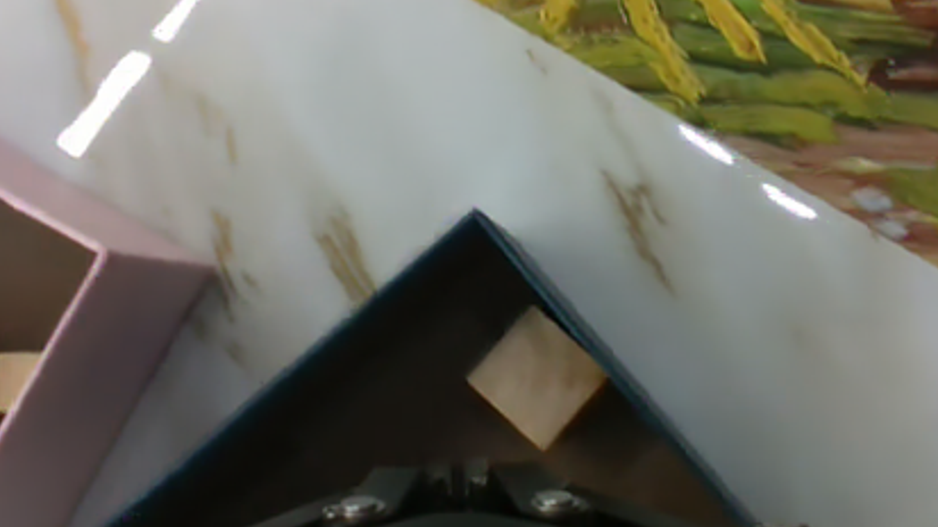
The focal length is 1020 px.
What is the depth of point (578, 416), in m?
0.297
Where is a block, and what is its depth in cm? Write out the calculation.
Location: (537, 375)
Endpoints: (497, 343), (578, 413)
Size in the image = √((578 − 497)² + (413 − 343)²) = 107 px
Actual size ≈ 3.0 cm
Distance = focal length × actual size ÷ size in the image = 1020 × 3.0 ÷ 107 = 28.6 cm
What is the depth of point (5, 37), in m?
0.371
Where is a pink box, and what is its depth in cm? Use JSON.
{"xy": [146, 275], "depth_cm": 30.3}
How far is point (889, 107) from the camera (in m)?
0.324
